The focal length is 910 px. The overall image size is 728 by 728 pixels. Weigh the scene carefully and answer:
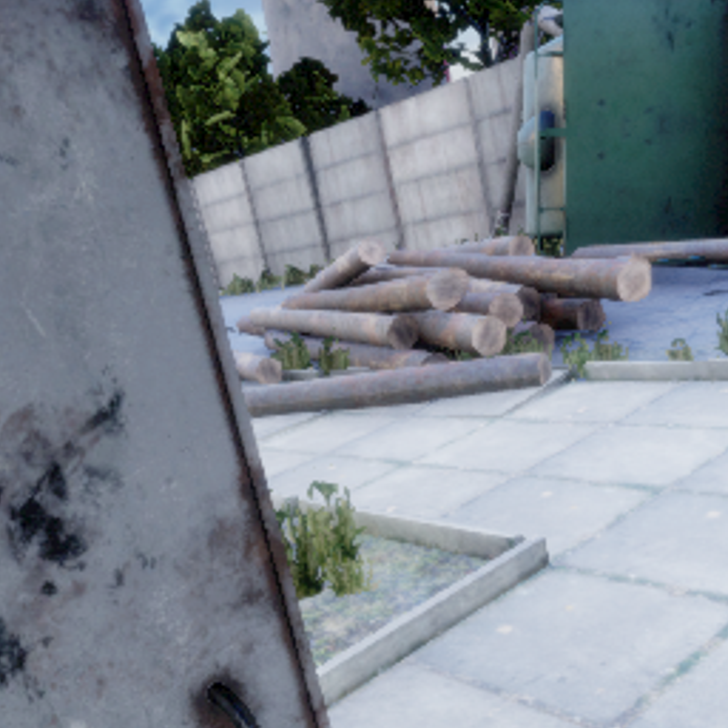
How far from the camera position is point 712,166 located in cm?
1319

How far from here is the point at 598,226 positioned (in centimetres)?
1297

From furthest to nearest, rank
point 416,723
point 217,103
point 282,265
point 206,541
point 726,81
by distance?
point 217,103
point 282,265
point 726,81
point 416,723
point 206,541

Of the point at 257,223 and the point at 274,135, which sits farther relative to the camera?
the point at 274,135

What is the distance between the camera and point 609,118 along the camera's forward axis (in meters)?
12.8

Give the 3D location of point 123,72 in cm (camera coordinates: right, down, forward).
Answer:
(-28, -33, 104)

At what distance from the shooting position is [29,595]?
37.5 inches

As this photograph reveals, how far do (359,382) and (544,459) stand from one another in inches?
108

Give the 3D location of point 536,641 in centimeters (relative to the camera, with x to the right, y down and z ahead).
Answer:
(70, 116, 381)

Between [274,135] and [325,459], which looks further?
[274,135]

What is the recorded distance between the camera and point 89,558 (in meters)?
1.00

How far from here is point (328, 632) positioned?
13.9 feet

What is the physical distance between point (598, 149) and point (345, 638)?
10.1 meters

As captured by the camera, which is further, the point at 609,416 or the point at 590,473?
the point at 609,416

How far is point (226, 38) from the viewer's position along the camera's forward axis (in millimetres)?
29912

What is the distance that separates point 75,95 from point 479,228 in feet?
67.5

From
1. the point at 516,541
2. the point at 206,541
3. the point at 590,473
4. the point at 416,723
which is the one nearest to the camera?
the point at 206,541

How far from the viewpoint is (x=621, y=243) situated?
1307 cm

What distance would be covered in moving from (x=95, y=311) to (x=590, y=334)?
887cm

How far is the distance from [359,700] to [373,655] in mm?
218

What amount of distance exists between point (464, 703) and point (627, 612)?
88cm

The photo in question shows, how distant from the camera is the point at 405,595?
4.48 metres

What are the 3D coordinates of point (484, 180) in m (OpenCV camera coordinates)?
(2.51, -3.95, 20.71)
